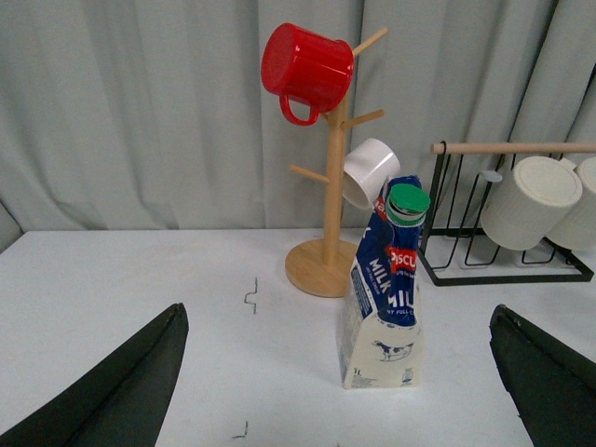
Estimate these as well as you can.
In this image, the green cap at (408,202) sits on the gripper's right.
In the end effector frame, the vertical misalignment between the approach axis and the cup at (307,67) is 0.028 m up.
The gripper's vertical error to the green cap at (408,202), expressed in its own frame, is 0.047 m down.
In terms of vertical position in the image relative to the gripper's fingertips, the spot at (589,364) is further down.
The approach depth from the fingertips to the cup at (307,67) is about 0.292 m.
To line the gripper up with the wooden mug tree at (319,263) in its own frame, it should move 0.022 m right and 0.229 m down.
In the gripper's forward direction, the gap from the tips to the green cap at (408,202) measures 0.162 m.
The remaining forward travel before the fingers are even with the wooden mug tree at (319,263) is 0.345 m.
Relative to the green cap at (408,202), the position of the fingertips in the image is lower.
